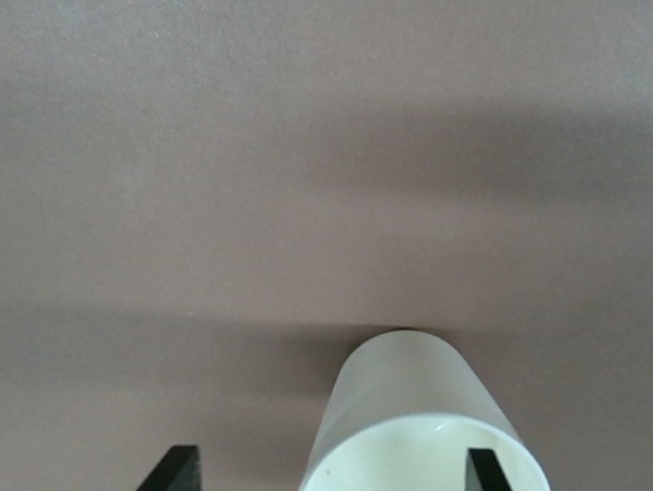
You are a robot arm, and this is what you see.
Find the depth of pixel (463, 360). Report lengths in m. It's 0.22 m away.
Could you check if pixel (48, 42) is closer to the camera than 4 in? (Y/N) N.
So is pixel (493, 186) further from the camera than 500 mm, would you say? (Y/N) N.
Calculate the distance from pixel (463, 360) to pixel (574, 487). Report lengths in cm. Just about 9 cm.
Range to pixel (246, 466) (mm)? Looks like 256 mm.
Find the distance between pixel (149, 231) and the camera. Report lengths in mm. It's about 230 mm away.
